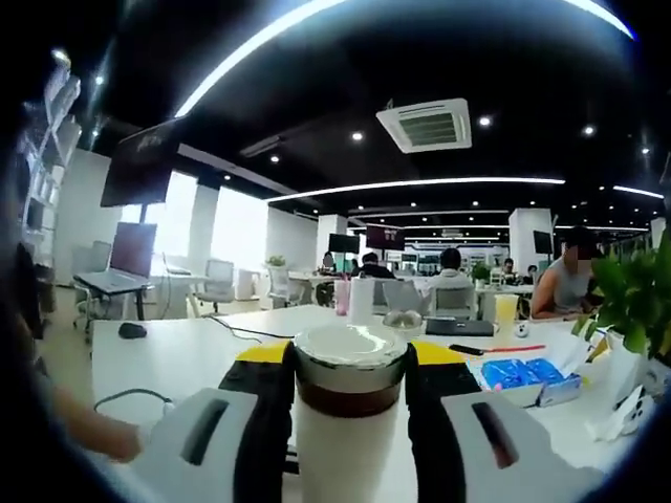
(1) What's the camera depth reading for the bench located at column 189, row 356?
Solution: 1.3 ft
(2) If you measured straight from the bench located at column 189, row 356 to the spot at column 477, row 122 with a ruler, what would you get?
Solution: 10.9 ft
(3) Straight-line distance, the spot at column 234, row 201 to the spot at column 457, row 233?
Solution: 19.0 ft
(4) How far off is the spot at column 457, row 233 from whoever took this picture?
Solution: 17.2 ft
